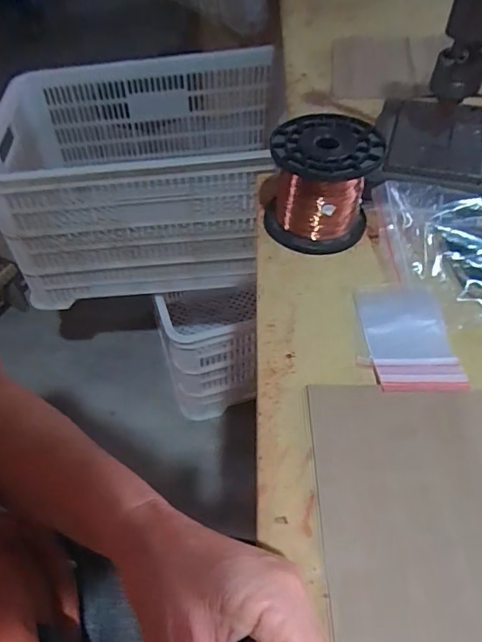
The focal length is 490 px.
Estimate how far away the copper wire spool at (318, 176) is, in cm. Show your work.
Opposite edges: (323, 113), (323, 255)
Physical size ≈ 13.3 cm
Apparent size = 255 - 113 = 142 px
Distance from the camera = focal length * physical size / apparent size = 490 * 13.3 / 142 = 45.9 cm
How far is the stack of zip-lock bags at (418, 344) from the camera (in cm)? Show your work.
Opposite edges: (356, 293), (467, 387)
Physical size ≈ 11.4 cm
Apparent size = sqrt((467 - 356)^2 + (387 - 293)^2) = 145 px
Distance from the camera = focal length * physical size / apparent size = 490 * 11.4 / 145 = 38.5 cm
